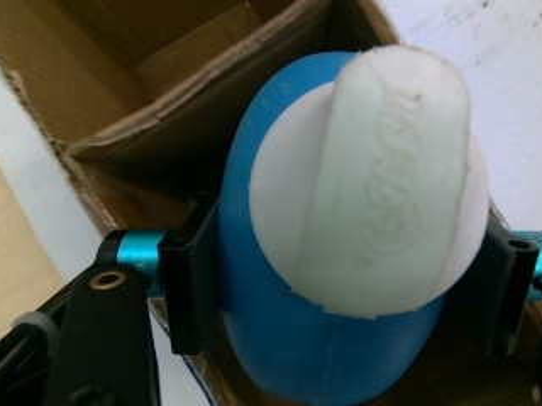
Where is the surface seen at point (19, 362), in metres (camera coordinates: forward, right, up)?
(0.064, -0.042, -0.027)

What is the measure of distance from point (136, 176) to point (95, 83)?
0.057 m

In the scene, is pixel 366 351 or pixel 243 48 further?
pixel 243 48

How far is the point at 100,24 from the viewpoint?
0.217 meters

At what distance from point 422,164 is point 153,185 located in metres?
0.120

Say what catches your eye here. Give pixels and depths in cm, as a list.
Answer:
- white cap [370, 203]: 5.8 cm

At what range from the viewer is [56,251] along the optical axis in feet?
0.905

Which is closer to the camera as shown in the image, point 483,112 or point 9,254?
point 483,112

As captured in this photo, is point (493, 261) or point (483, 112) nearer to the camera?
point (493, 261)

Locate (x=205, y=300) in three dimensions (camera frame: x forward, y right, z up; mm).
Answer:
(83, -14, -22)

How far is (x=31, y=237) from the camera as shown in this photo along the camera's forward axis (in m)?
0.278

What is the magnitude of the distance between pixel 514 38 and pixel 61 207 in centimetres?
34.9

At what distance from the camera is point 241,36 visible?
0.860 feet

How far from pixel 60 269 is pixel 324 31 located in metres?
0.251

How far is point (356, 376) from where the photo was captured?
83 mm

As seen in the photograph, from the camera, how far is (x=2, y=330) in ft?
0.925

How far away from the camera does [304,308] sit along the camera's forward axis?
0.077 meters

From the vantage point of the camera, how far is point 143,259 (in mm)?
80
